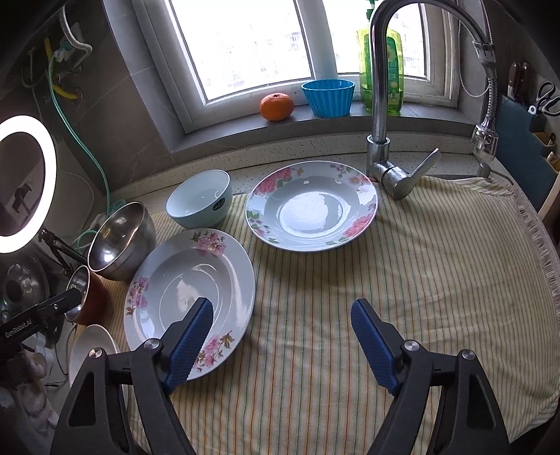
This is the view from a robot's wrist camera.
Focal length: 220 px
I'd like to know which is nearer the camera: the point at (239, 286) or the point at (208, 222). Answer in JSON. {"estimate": "point at (239, 286)"}
Give the range difference of the point at (363, 164) relative to the point at (287, 218). I need it in cm. Round it. Answer in JSON. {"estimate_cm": 11}
From where the camera stands, is the point at (269, 149) or the point at (309, 401) closer? Answer in JSON. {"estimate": "point at (309, 401)"}
I'd like the distance from the camera to the point at (359, 362). I need it in cm. Round it. Answer in JSON. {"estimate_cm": 18}
